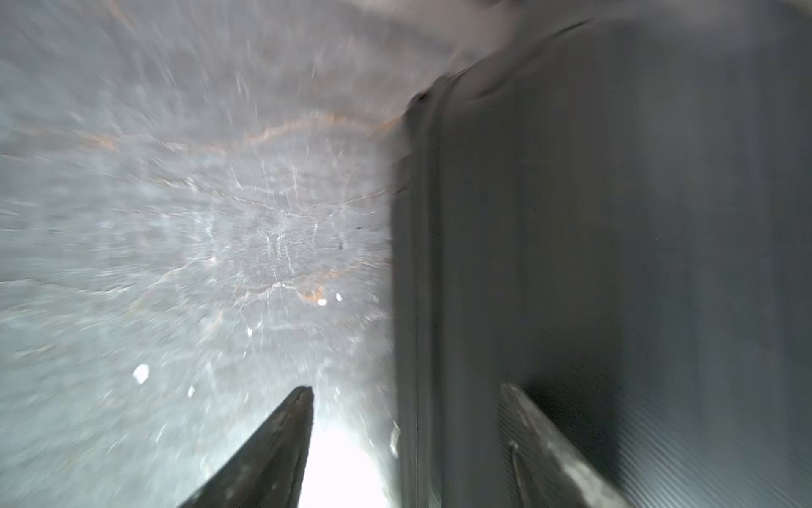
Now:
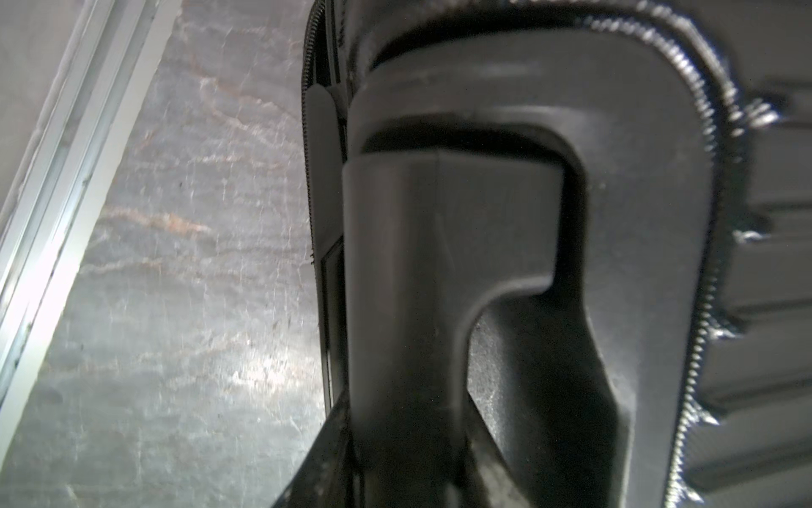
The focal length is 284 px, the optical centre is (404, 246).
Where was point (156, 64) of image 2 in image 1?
out of view
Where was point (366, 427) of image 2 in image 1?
moved
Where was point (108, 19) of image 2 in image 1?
out of view
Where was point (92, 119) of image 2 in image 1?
out of view
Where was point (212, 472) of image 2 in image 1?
out of view
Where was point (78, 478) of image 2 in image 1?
out of view
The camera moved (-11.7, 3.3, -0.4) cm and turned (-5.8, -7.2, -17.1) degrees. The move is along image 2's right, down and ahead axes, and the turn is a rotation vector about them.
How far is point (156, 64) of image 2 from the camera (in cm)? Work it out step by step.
In image 1: out of view, so can't triangulate
Depth by eye ≈ 20.1 cm
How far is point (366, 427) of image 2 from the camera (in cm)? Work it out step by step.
In image 1: it moved, so can't triangulate
Depth by eye ≈ 6.1 cm
